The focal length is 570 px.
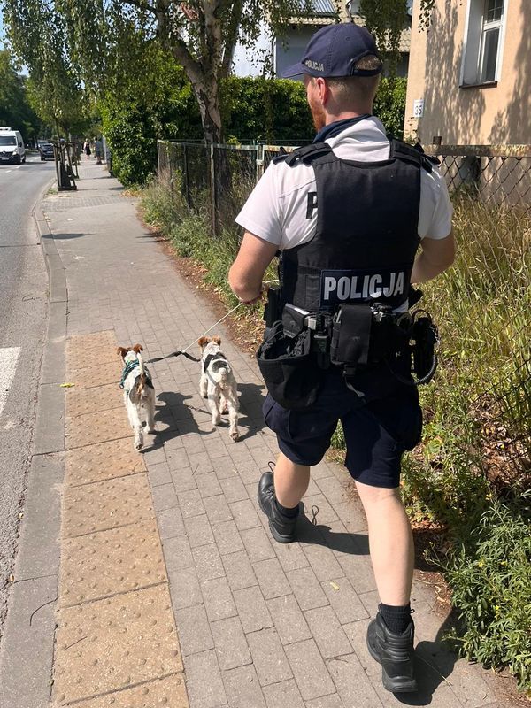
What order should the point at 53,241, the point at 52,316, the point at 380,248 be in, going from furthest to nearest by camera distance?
the point at 53,241, the point at 52,316, the point at 380,248

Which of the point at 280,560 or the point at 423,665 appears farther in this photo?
the point at 280,560

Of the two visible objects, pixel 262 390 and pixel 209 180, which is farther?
pixel 209 180

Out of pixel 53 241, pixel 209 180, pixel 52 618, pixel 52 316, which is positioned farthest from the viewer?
pixel 53 241

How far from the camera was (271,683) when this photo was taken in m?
2.32

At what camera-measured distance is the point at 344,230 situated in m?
2.00

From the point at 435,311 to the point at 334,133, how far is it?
2788 millimetres

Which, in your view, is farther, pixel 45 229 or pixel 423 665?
pixel 45 229

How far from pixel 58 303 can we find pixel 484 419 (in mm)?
6296

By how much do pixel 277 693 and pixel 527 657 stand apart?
0.98 metres

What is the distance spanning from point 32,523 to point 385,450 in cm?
235

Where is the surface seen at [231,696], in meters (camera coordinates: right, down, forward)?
(-0.14, 1.37, 2.28)

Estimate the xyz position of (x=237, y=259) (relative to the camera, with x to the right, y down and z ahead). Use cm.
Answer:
(-11, -37, 223)

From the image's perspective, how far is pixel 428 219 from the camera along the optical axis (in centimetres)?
213

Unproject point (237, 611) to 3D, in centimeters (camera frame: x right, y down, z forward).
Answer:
(-13, 121, 266)

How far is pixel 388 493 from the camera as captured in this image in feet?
7.36

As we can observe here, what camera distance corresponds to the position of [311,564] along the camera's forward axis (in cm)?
293

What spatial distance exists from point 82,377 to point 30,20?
6.81 metres

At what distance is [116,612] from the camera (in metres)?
2.72

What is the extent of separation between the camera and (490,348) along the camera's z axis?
3816 mm

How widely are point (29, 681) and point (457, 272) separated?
13.1 feet

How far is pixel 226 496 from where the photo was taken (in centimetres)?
355

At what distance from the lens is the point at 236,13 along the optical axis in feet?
31.2
